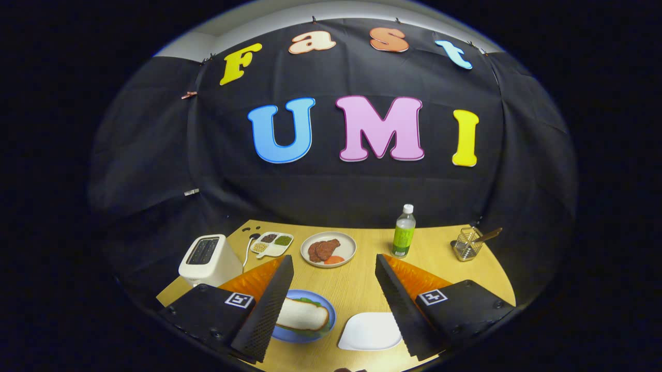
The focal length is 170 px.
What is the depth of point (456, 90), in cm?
47.3
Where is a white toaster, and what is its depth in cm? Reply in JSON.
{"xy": [210, 266], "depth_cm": 28.3}
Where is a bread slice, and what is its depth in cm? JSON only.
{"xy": [304, 316], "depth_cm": 28.4}
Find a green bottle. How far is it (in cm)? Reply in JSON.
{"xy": [405, 223], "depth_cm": 45.9}
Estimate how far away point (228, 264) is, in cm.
36.9
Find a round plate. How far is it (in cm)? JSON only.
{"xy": [345, 251], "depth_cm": 57.8}
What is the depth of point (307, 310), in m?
0.306
